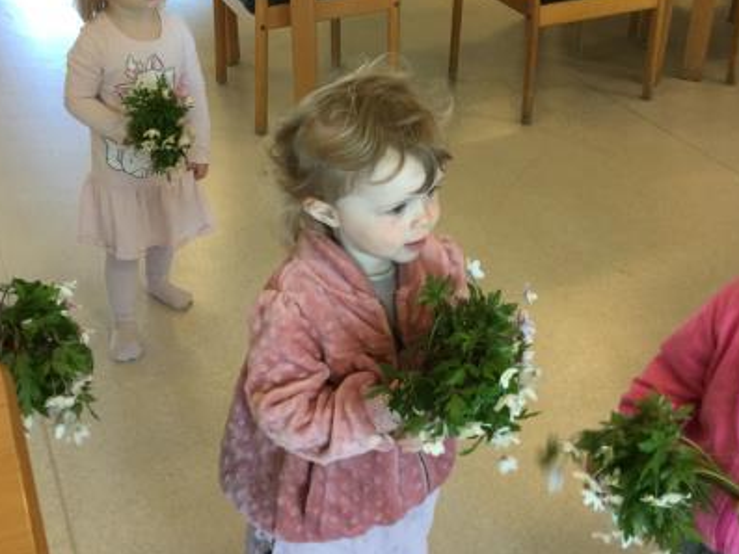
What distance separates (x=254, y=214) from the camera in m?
3.08

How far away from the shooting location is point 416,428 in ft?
3.61

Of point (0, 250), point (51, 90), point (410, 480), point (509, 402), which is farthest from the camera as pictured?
point (51, 90)

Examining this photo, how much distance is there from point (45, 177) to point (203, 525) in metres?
1.68

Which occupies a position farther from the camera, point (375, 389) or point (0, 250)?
point (0, 250)

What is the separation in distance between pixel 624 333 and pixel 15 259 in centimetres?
179

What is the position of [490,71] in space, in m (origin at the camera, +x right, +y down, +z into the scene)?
(0.52, -0.89, 4.07)

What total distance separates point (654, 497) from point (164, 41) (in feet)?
4.96

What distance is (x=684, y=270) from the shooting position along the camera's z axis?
282cm

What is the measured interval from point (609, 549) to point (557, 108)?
2.19 meters

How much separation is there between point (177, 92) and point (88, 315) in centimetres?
78

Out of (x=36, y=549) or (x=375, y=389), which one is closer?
(x=36, y=549)

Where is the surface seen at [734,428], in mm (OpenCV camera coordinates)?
(473, 197, 1236)

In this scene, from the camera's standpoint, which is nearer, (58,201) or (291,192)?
(291,192)

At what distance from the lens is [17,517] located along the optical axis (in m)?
0.74

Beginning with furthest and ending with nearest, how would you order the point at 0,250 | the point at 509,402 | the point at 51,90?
the point at 51,90 > the point at 0,250 > the point at 509,402

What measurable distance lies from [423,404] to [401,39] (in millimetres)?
3468

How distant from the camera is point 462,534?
2.01m

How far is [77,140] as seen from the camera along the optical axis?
11.3ft

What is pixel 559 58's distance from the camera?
13.8 feet

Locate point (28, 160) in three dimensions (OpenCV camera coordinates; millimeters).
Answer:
(-1219, -416, 3324)

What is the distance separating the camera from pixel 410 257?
122cm

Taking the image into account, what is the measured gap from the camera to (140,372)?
2417 mm
